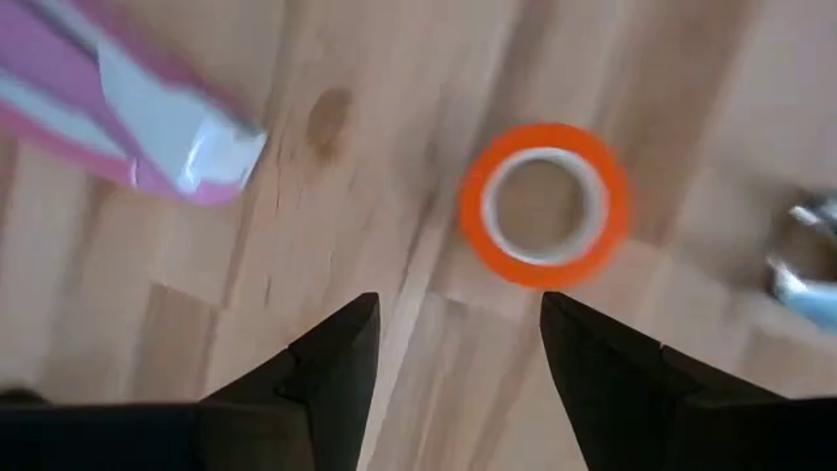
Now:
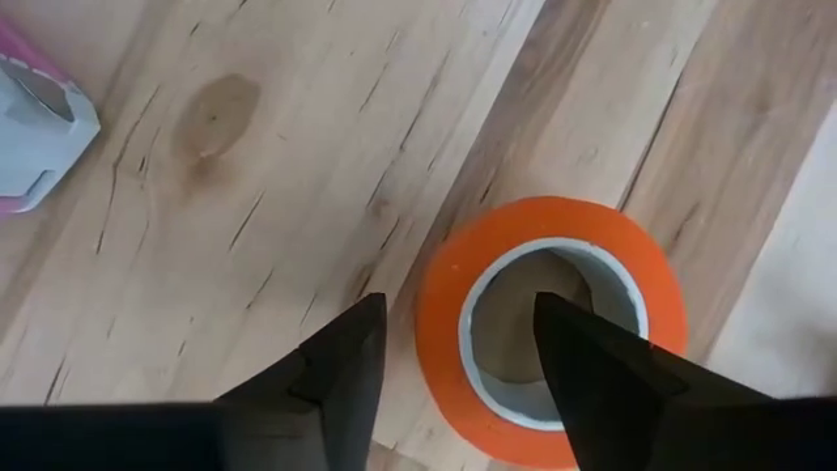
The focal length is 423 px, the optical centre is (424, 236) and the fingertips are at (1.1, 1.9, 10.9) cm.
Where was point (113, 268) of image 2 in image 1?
[287, 218]
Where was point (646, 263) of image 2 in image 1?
[603, 162]
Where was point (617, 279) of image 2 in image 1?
[584, 171]
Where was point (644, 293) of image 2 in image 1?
[604, 179]
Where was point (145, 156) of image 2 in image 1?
[292, 150]
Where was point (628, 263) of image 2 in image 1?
[592, 162]
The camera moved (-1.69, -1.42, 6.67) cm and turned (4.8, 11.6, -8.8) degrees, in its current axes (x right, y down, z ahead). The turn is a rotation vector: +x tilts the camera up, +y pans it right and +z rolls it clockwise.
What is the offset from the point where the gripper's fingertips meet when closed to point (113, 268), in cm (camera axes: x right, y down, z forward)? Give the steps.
Same point in image 1: (287, 218)
Lens distortion: small
Without the rotation = (287, 218) rotated by (-4.8, -11.6, 8.8) degrees = (187, 224)
Shift in x = 187 - 113 = 74 px
Pixels from centre = 187 - 424 = -237 px
Depth = (focal length × move right - pixels from centre × move ahead) / shift = (423 × (-1.69) - (-237) × 6.67) / 74 = (-714.87 - (-1580.79)) / 74 = 865.92 / 74 = 11.7 cm
Right of the camera = (x - centre x) × depth / focal length = (113 - 424) × 11.7 / 423 = -8.6 cm
Down from the camera = (y - centre y) × depth / focal length = (268 - 236) × 11.7 / 423 = 0.9 cm
Offset = (right, down, depth) - fingertips = (-8.6, 0.9, 11.7) - (1.1, 1.9, 10.9) = (-9.7, -1.0, 0.8) cm
If I closed now, would that point be between the fingertips? no
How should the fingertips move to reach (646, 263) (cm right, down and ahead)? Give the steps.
Same point in image 1: (603, 162)
Lens distortion: small
Without the rotation = (603, 162) rotated by (-4.8, -11.6, 8.8) degrees = (514, 221)
Shift in x = 514 - 646 = -132 px
Pixels from centre = 514 - 424 = 90 px
Depth = (focal length × move right - pixels from centre × move ahead) / shift = (423 × (-1.69) - 90 × 6.67) / (-132) = (-714.87 - 600.3) / (-132) = -1315.17 / (-132) = 10.0 cm
Right of the camera = (x - centre x) × depth / focal length = (646 - 424) × 10.0 / 423 = 5.2 cm
Down from the camera = (y - centre y) × depth / focal length = (263 - 236) × 10.0 / 423 = 0.6 cm
Offset = (right, down, depth) - fingertips = (5.2, 0.6, 10.0) - (1.1, 1.9, 10.9) = (4.1, -1.3, -0.9) cm
If I closed now, would that point be between the fingertips? maybe
